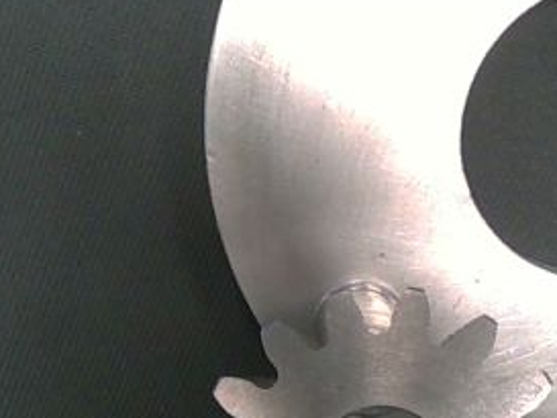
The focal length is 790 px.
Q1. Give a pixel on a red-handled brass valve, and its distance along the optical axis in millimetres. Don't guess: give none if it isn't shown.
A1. none

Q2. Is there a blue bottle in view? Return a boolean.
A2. False

